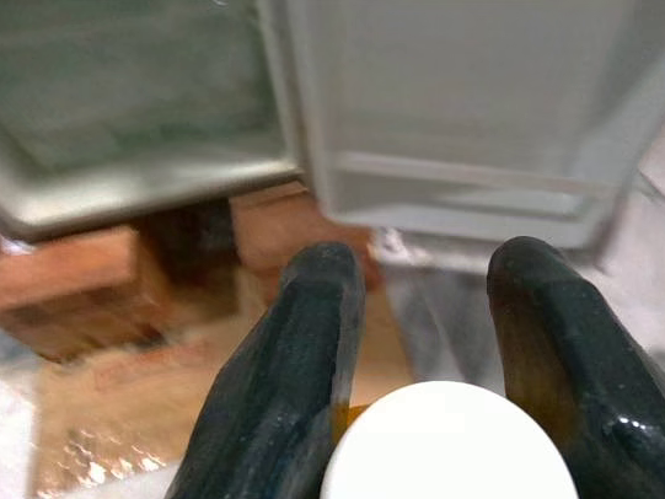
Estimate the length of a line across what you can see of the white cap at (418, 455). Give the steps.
Physical size ~ 2.7 cm
Opposite edges: (334, 455), (559, 455)
Size in the image = 559 - 334 = 225 px
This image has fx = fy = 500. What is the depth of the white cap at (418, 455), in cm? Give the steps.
Distance from the camera = focal length * physical size / size in the image = 500 * 2.7 / 225 = 6.0 cm
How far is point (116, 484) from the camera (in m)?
0.719
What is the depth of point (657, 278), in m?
0.954
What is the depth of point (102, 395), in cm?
79.5
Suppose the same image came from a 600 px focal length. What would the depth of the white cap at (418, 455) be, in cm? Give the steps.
Distance from the camera = focal length * physical size / size in the image = 600 * 2.7 / 225 = 7.2 cm
